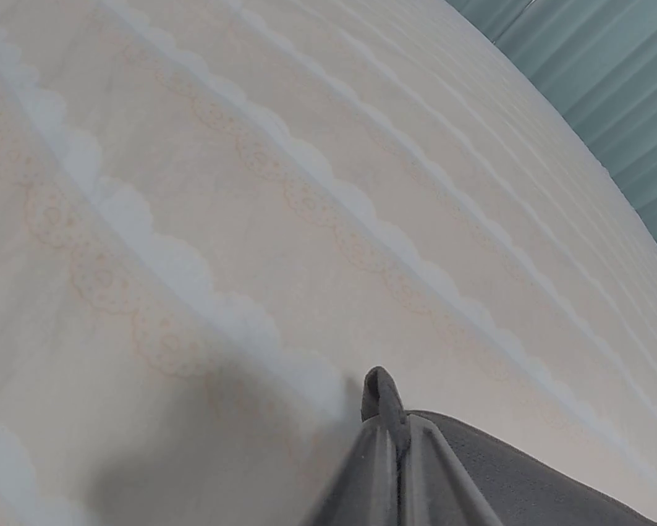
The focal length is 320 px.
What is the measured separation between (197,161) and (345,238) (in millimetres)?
70

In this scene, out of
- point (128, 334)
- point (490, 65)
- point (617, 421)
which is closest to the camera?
point (128, 334)

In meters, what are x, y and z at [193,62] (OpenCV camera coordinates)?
(-0.076, -0.104, 0.151)

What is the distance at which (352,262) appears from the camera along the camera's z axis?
137 mm

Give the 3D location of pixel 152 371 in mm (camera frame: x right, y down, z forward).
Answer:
(-52, 30, 87)

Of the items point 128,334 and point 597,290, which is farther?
point 597,290

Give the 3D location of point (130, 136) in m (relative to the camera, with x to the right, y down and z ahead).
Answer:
(-0.081, -0.049, 0.117)

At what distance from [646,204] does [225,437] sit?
161.9cm

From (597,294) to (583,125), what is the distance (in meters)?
1.151

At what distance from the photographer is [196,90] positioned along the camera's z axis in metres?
0.143

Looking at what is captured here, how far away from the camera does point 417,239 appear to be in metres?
0.161

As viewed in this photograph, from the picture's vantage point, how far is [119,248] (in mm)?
98

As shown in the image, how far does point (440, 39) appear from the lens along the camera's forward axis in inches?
16.39

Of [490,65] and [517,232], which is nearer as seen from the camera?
[517,232]

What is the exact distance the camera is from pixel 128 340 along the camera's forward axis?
0.088 meters

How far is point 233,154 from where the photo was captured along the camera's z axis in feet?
0.444

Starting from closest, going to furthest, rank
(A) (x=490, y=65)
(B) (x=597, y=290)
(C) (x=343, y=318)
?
1. (C) (x=343, y=318)
2. (B) (x=597, y=290)
3. (A) (x=490, y=65)

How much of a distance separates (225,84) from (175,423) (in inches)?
5.98

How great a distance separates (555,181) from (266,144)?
1.234ft

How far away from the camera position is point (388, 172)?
6.97 inches

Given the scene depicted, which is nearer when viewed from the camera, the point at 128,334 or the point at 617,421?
the point at 128,334

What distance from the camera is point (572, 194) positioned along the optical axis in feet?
1.168

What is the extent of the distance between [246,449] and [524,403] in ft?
0.451
